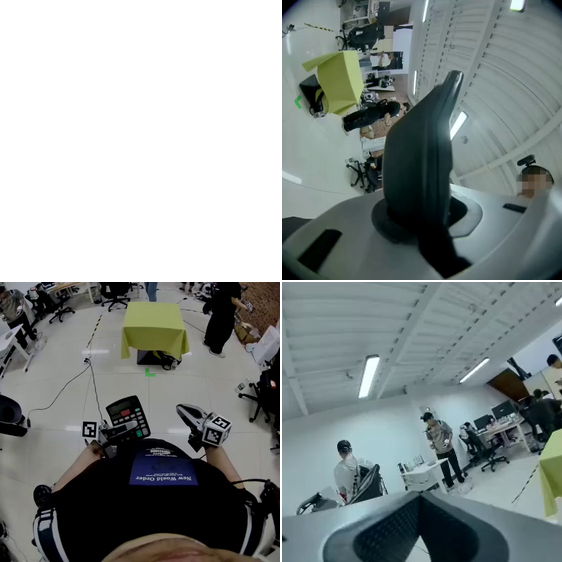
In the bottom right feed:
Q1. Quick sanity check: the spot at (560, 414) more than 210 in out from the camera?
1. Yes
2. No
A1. 2.

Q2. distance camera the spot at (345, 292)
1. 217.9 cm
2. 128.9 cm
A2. 2.

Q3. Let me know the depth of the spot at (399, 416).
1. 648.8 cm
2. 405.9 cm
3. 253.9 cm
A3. 2.

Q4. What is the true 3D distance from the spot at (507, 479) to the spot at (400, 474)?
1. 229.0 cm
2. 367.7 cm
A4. 1.

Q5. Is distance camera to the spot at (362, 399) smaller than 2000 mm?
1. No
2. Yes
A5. 1.

